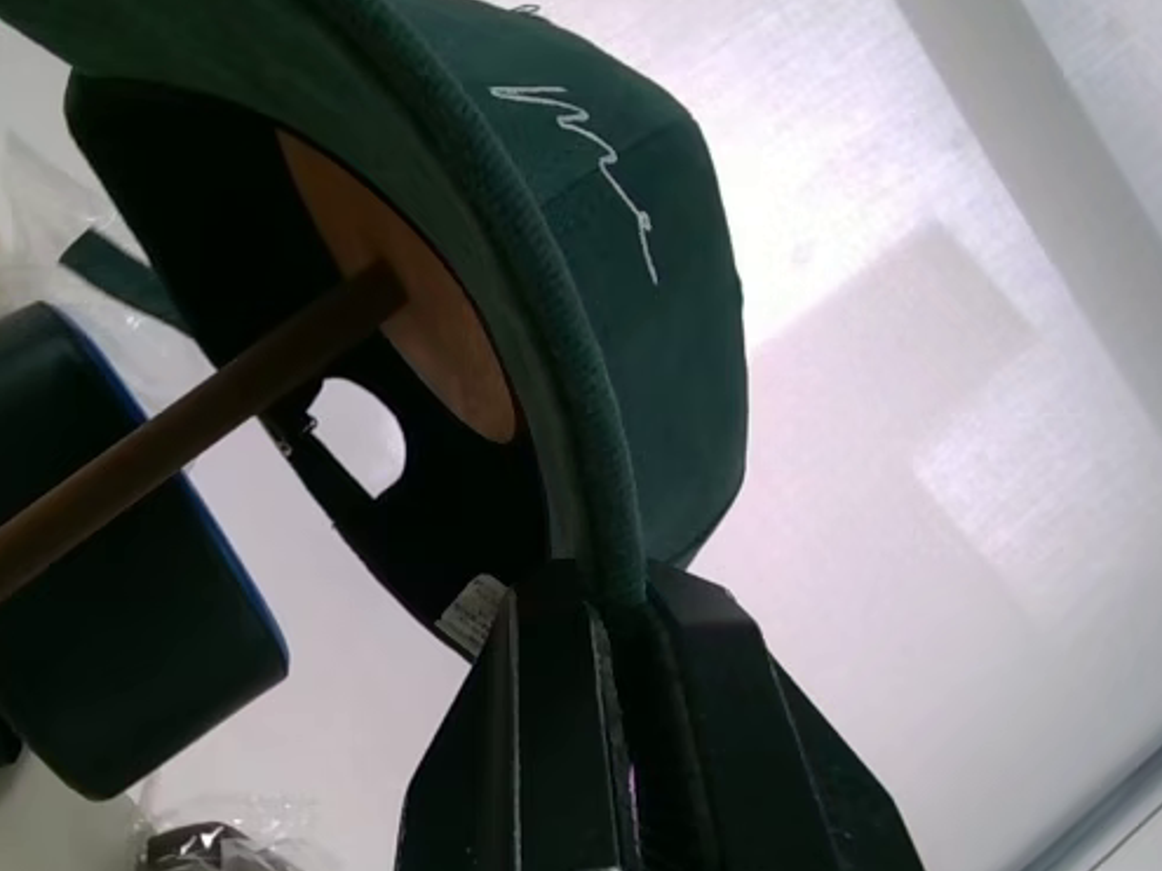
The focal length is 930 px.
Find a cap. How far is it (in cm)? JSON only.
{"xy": [487, 224], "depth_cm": 7.9}
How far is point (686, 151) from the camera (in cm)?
14.8
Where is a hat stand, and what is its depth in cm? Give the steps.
Pixel: (66, 529)
Edge pixels: (29, 504), (65, 554)
Span in pixels = sqrt((65 - 29)^2 + (554 - 504)^2) = 62 px
True span: about 1.2 cm
Depth = focal length * true span / span in pixels = 930 * 1.2 / 62 = 18.0 cm
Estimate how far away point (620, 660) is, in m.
0.09
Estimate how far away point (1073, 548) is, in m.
0.76
